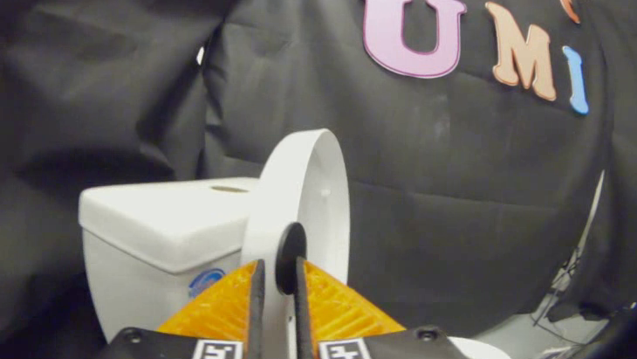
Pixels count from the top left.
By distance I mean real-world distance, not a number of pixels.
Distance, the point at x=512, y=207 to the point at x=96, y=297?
about 87.2 cm
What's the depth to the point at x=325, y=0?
about 59.6 cm
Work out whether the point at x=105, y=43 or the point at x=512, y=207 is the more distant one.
the point at x=512, y=207
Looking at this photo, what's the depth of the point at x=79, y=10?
about 20.5 cm
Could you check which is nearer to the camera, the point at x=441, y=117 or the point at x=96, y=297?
the point at x=96, y=297
